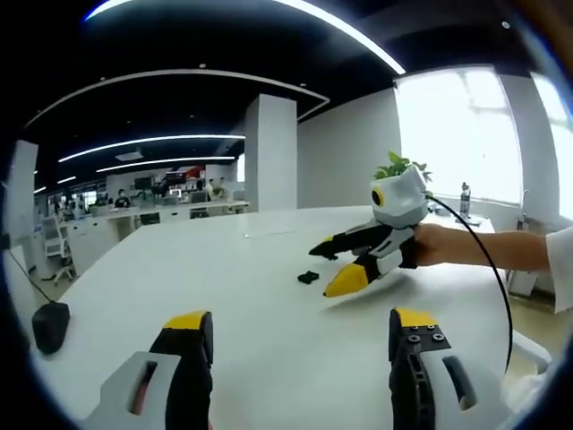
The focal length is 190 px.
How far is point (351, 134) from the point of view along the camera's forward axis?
2.81 meters

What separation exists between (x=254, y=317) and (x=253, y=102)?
3.49 m

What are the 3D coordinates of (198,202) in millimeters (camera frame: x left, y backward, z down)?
(2300, -4066, -567)

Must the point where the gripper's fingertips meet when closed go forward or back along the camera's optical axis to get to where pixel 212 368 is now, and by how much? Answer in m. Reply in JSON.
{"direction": "back", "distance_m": 0.018}

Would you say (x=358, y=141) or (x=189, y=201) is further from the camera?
(x=189, y=201)

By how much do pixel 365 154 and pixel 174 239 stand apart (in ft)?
9.37

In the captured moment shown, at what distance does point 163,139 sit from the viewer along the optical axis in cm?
376.5

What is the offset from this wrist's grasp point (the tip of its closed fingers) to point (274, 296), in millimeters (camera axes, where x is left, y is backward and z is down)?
(23, -100, 38)

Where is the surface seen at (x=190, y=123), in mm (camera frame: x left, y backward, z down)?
(2428, -3425, -2375)

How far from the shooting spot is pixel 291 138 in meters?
3.02

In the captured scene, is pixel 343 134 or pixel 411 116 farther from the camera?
pixel 343 134

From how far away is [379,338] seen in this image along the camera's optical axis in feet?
0.46

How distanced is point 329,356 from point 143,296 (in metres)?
0.24

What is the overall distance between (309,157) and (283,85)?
5.467 ft

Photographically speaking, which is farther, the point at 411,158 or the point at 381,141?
the point at 381,141

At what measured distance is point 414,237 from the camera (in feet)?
0.72

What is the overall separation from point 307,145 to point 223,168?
2.79 metres

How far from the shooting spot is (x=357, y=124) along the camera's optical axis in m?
2.66

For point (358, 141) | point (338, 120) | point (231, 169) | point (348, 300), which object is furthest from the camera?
point (231, 169)

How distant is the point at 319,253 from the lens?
13.01 inches

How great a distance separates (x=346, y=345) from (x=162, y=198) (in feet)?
14.22

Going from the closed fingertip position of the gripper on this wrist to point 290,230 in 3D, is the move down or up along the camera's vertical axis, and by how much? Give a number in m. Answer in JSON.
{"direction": "up", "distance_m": 0.035}

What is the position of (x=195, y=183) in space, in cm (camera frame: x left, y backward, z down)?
(264.7, -446.2, -113.5)

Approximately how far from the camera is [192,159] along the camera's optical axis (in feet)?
16.87

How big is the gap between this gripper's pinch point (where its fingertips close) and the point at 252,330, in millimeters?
72

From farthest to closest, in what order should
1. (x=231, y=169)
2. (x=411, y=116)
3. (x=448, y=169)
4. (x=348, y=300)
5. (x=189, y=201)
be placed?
1. (x=231, y=169)
2. (x=189, y=201)
3. (x=411, y=116)
4. (x=448, y=169)
5. (x=348, y=300)

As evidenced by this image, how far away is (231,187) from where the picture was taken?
5.13 m
